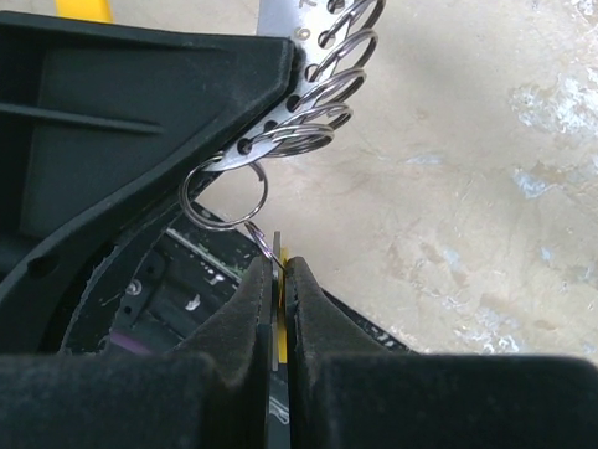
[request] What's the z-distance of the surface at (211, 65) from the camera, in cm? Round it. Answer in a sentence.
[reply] Its depth is about 11 cm.
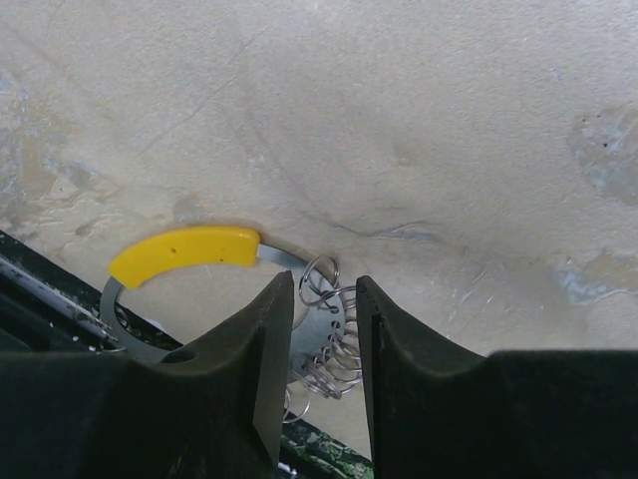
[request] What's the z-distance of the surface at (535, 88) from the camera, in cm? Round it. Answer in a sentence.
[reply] Its depth is about 13 cm.
